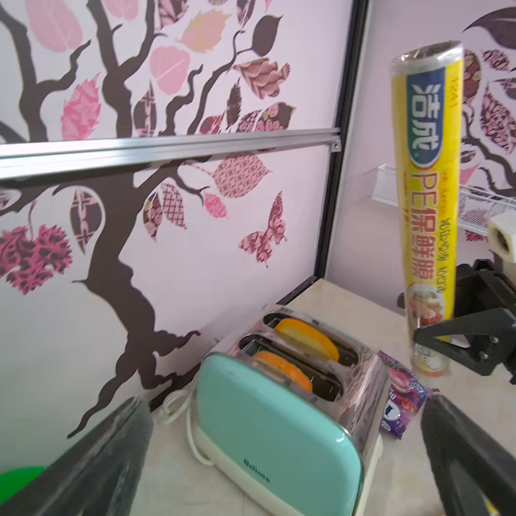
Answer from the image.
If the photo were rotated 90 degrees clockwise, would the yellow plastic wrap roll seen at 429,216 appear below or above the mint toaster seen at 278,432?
below
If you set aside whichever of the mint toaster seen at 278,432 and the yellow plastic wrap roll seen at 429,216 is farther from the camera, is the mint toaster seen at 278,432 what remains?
no
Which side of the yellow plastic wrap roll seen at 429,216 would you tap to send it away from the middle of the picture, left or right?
left
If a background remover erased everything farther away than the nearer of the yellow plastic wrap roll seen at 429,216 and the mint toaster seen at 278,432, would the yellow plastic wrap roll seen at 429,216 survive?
yes
